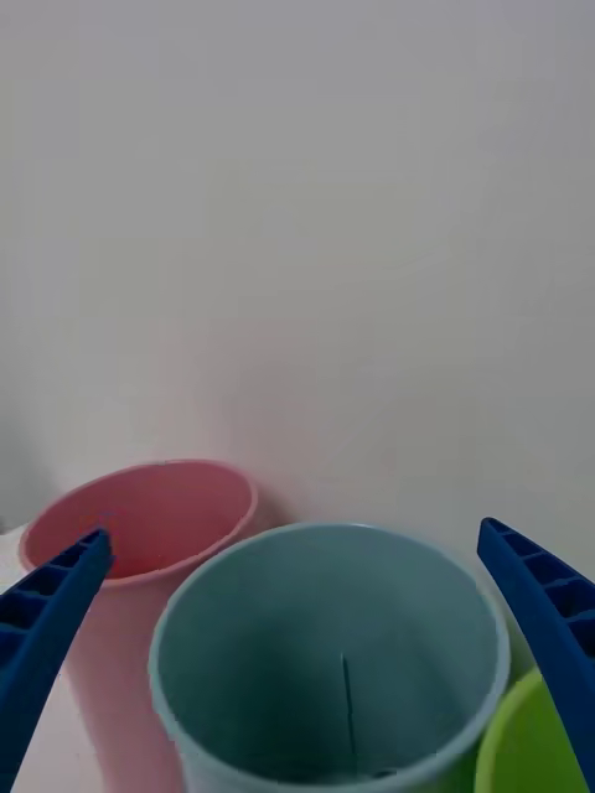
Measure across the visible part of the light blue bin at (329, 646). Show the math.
Actual size ≈ 15.6 cm
Edge pixels: (149, 658), (510, 658)
Size in pixels = 510 - 149 = 361 px
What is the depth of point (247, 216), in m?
0.320
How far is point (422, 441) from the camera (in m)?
0.280
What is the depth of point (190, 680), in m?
0.254
